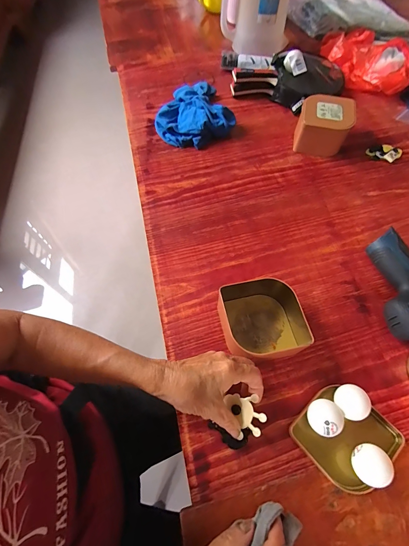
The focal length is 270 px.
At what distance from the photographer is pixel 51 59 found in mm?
1757

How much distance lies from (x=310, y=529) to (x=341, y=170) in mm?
559

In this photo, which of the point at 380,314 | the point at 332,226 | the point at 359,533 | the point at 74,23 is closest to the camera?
the point at 359,533

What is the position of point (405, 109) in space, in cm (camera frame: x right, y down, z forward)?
(45.8, -37.2, 62.6)

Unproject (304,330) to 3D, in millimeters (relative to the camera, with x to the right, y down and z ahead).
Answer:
(144, 83, 395)

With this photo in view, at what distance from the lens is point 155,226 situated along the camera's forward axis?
18.90 inches

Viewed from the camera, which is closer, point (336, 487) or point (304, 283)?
point (336, 487)

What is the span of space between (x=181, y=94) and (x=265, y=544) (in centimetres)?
72.1

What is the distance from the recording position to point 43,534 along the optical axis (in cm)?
23.7

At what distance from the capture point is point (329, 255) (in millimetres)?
453

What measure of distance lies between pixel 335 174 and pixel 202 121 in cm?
28.3

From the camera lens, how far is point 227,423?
31.2 cm

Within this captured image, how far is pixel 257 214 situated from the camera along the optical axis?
49.2 cm

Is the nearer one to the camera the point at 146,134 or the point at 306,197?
the point at 306,197

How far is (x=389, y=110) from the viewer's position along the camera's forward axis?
63.1cm

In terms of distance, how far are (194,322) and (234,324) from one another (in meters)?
0.06

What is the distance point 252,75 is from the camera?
61.7cm

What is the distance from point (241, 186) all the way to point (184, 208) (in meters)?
0.12

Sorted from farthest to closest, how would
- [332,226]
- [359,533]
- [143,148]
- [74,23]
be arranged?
[74,23], [143,148], [332,226], [359,533]

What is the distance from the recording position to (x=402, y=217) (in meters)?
0.49

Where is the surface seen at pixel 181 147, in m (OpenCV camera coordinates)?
(-0.047, -0.257, 0.565)

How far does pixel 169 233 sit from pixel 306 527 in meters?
0.42

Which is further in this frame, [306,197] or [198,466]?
[306,197]
